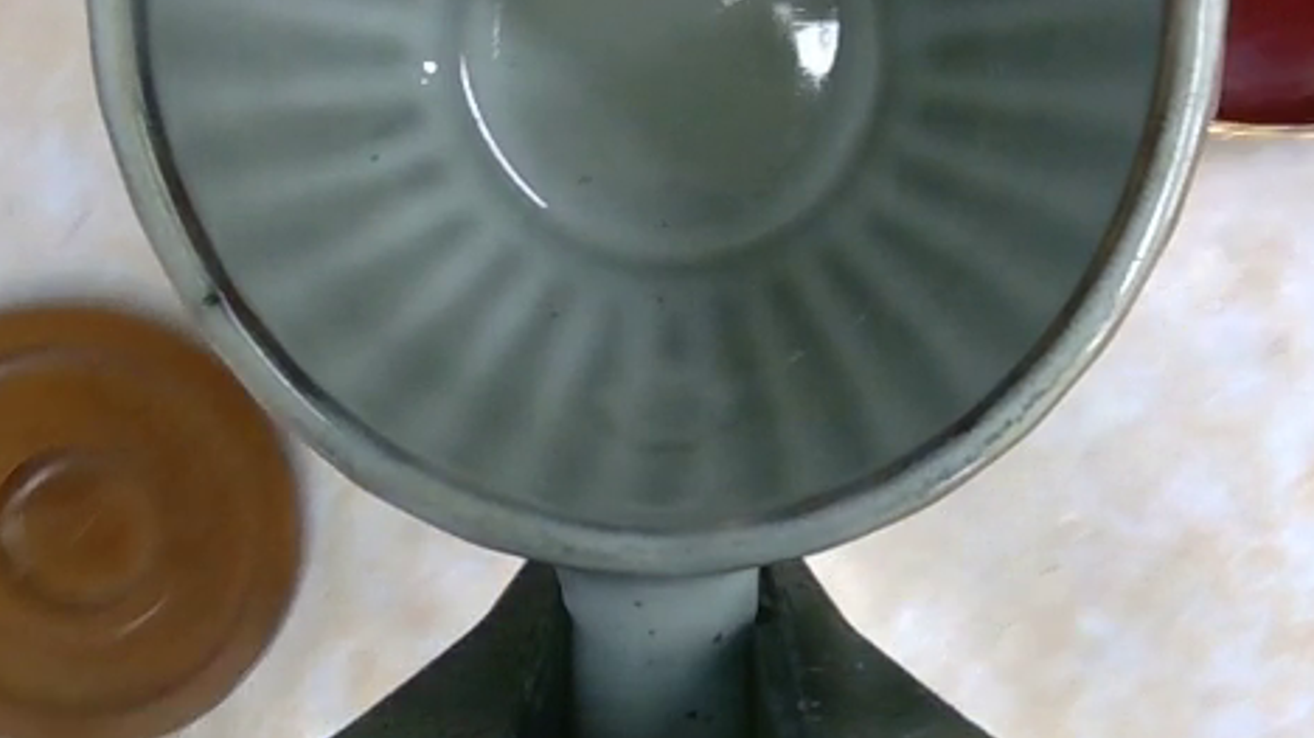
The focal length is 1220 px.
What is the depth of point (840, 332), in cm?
12.6
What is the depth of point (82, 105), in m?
0.291
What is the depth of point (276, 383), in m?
0.107
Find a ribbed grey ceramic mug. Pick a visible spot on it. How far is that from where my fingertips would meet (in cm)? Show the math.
Where the fingertips would meet: at (668, 556), depth ~ 14.9 cm
Ribbed grey ceramic mug: at (661, 40), depth ~ 14.0 cm
Ahead = object depth - fingertip depth = 14.0 - 14.9 = -0.9 cm
Right of the fingertips ~ -0.1 cm
Down from the fingertips ~ -6.1 cm
Total distance = sqrt(ahead**2 + right**2 + down**2) = sqrt((-0.9)**2 + (-0.1)**2 + (-6.1)**2) = 6.2 cm
